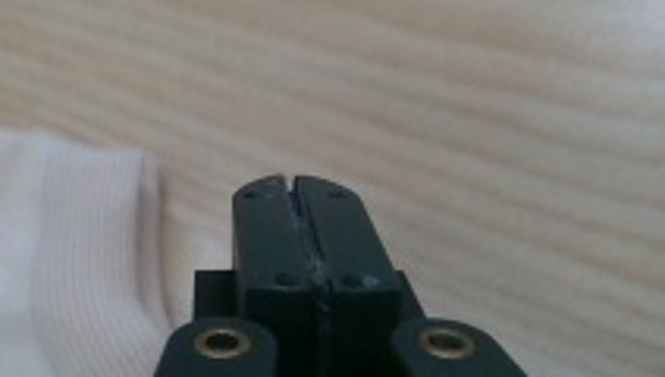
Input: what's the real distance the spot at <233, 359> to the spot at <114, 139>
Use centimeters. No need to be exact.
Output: Best guess: 9 centimeters.
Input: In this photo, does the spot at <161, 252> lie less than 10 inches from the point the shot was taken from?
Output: Yes
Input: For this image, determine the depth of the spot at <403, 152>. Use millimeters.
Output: That's 142 millimeters.
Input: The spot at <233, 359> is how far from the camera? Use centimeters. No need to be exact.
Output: Looks like 7 centimeters.
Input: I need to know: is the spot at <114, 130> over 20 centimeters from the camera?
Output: No
